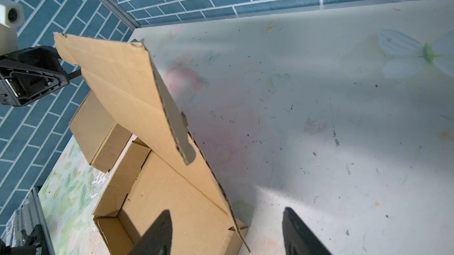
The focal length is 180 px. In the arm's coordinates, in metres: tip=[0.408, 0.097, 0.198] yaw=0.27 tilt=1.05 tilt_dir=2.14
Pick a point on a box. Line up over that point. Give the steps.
Box: at (175, 184)
Spot straight below the gripper: (287, 220)
Offset right in the picture ~ -0.205 m
Offset up in the picture ~ 0.062 m
Picture right, in the arm's axes = (cos(yaw), sin(yaw)) = (cos(0.27), sin(0.27)) = (0.964, 0.267)
Picture up, in the arm's axes = (-sin(yaw), cos(yaw)) = (-0.267, 0.964)
Move = offset right * picture right + offset up * picture up = -0.205 * (0.964, 0.267) + 0.062 * (-0.267, 0.964) = (-0.214, 0.005) m
Target = tip + move = (0.408, 0.097) + (-0.214, 0.005) = (0.194, 0.102) m
Length of the move = sqrt((-0.214)**2 + 0.005**2) = 0.214 m
Lined up to begin with (within 0.02 m)? 0.214 >= 0.02, so no
